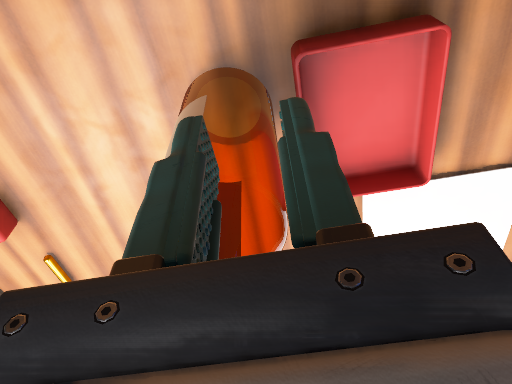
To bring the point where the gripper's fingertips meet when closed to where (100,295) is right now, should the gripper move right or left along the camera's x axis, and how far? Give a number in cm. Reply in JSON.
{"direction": "left", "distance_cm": 2.6}

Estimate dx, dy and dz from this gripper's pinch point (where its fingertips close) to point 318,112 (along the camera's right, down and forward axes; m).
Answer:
(0.053, -0.040, 0.138)

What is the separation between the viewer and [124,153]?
1.025 ft

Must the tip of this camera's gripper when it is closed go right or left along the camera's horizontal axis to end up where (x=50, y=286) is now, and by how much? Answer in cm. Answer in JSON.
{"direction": "left", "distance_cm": 3.7}

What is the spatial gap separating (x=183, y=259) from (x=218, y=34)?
209 millimetres

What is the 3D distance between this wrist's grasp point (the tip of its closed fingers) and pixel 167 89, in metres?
0.152

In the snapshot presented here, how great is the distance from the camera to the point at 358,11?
0.810 ft

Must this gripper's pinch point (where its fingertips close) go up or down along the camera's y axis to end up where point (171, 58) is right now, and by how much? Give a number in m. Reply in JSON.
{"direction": "up", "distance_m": 0.074}

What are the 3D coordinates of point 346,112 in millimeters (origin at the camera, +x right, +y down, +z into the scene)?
(72, -63, 290)

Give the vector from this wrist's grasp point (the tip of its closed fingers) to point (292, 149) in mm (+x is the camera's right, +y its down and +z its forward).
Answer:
(15, 10, -39)

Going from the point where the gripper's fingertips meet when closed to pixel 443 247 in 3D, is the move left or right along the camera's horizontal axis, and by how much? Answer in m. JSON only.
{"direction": "right", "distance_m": 0.036}

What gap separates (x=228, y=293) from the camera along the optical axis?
63 millimetres

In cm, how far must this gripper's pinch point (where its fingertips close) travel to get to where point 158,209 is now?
6.3

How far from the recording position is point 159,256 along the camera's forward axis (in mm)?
86

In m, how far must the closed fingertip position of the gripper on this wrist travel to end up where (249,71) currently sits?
0.136

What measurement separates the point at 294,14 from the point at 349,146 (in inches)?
4.58

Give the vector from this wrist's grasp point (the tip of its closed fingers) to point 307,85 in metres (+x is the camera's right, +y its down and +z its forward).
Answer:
(0.043, -0.058, 0.124)

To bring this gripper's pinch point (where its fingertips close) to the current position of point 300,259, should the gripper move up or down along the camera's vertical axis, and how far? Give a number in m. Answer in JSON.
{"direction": "down", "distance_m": 0.035}

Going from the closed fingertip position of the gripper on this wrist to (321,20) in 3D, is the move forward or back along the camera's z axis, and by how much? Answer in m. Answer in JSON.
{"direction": "forward", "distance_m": 0.098}

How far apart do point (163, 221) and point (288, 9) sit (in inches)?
8.00
